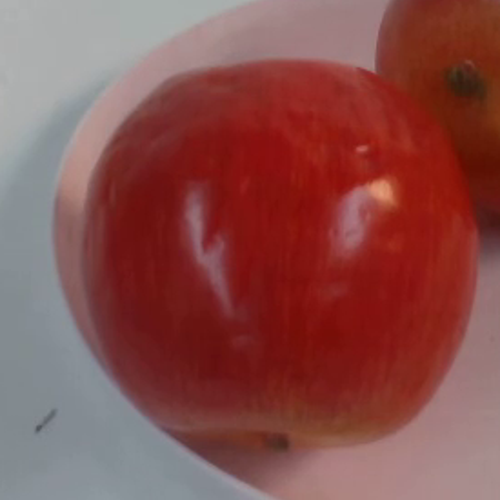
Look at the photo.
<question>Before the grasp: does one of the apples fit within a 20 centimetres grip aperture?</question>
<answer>yes</answer>
